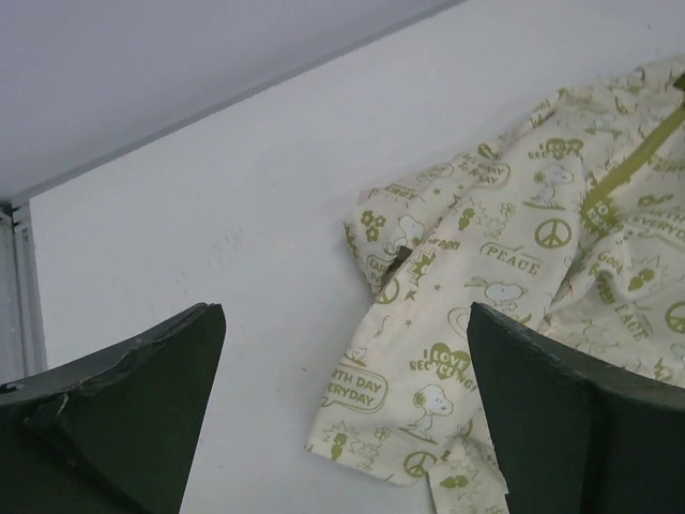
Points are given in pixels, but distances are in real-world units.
need distance the spot at (440, 374) to the spot at (444, 122)
=> ~361mm
need distance the spot at (275, 213) to the spot at (255, 17)
=> ~267mm
need distance the spot at (413, 240) to the spot at (183, 106)
=> ~417mm
